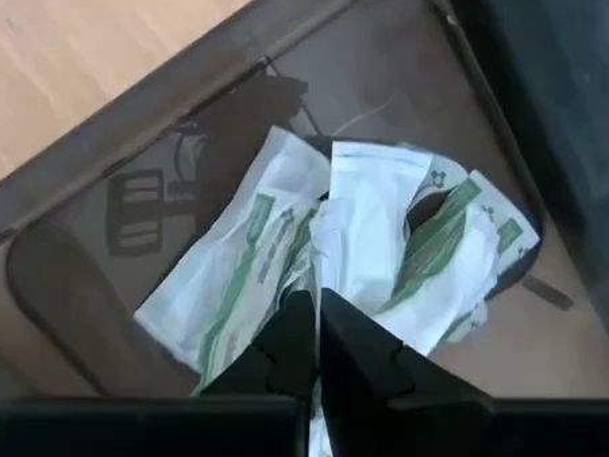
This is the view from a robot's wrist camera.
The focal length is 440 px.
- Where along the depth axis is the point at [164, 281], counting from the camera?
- 14.4 cm
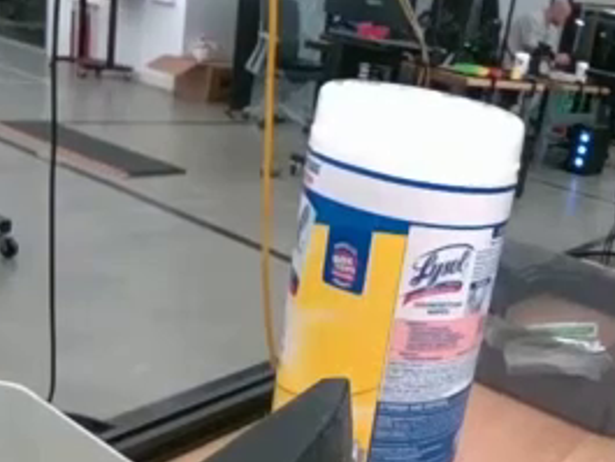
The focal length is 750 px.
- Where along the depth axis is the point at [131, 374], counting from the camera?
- 215.0 cm
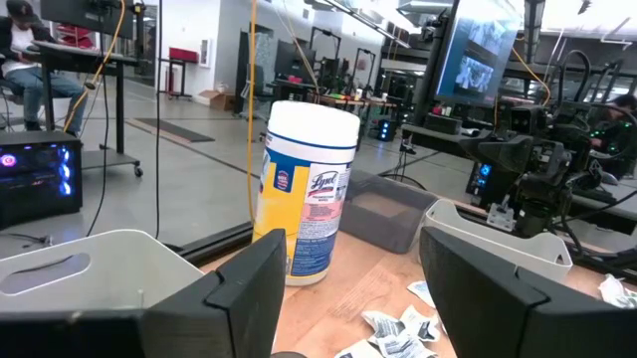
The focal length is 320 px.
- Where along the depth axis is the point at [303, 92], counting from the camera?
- 464.7 cm
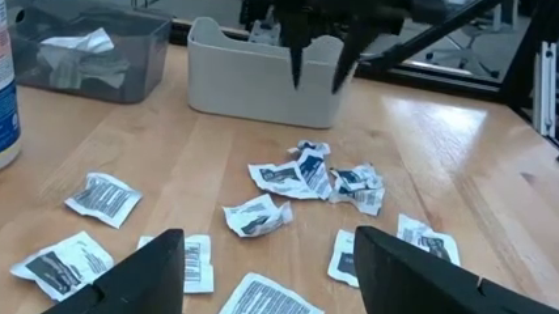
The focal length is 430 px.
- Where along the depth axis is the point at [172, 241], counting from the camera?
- 9.3 cm
